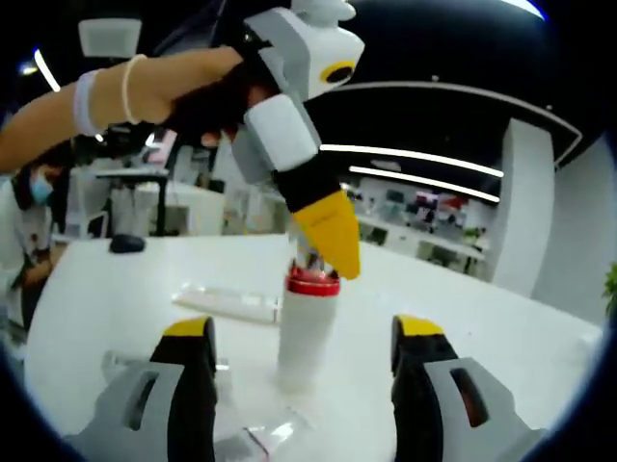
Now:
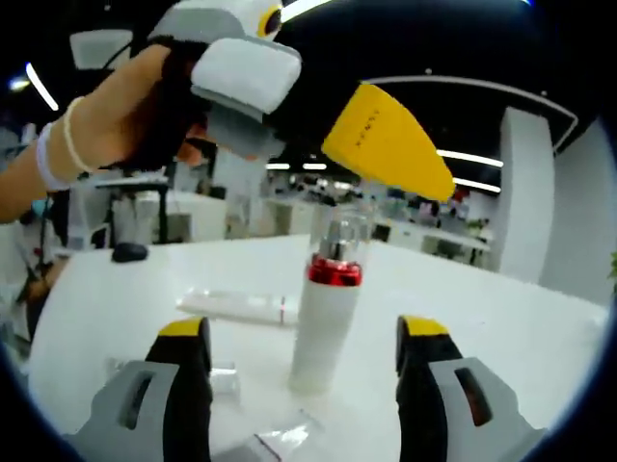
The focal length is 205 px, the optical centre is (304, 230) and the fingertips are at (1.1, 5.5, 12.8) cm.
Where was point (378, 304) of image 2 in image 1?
[369, 307]
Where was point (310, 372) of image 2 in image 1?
[295, 372]
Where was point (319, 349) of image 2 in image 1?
[302, 351]
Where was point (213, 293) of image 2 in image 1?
[209, 289]
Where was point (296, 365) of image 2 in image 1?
[281, 365]
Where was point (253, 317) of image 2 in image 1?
[247, 315]
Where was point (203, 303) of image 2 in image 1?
[200, 300]
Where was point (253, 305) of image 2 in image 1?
[247, 304]
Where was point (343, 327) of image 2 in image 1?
[324, 332]
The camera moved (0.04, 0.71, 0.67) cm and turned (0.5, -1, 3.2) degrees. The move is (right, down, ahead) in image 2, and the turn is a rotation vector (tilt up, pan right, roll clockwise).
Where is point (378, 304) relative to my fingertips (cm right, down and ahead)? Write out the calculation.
Same point in image 1: (369, 307)
Lens distortion: small
Corrected for the turn = (369, 307) rotated by (-0.5, 1, -3.2) degrees = (377, 306)
Shift in y = 306 - 304 = 2 px, too small to triangulate
Estimated depth ≈ 33.9 cm
Right of the camera ≈ 13.4 cm
Down from the camera ≈ 13.5 cm
Offset = (right, down, depth) - fingertips = (13.4, 13.5, 33.9) - (1.1, 5.5, 12.8) = (12.3, 8.0, 21.1) cm
Between the fingers? no
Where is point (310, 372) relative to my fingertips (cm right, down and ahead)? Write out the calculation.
Same point in image 1: (295, 372)
Lens distortion: too large to triangulate
Estimated depth ≈ 14.2 cm
Right of the camera ≈ 0.5 cm
Down from the camera ≈ 11.9 cm
Offset = (right, down, depth) - fingertips = (0.5, 11.9, 14.2) - (1.1, 5.5, 12.8) = (-0.6, 6.4, 1.4) cm
Between the fingers? no
